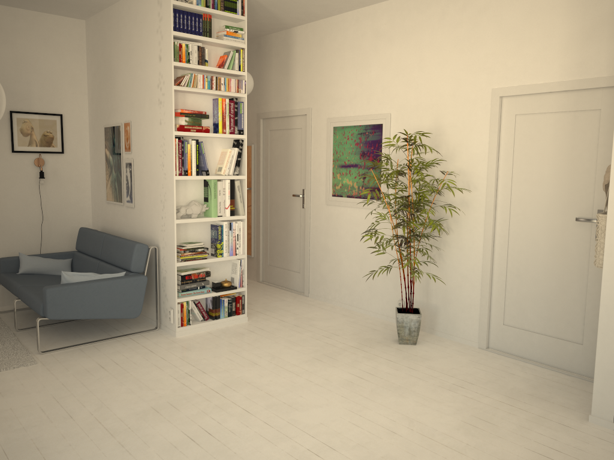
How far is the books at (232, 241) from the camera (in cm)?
476.8
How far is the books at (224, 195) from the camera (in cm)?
472.3
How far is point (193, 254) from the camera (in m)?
4.553
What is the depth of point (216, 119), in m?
4.596
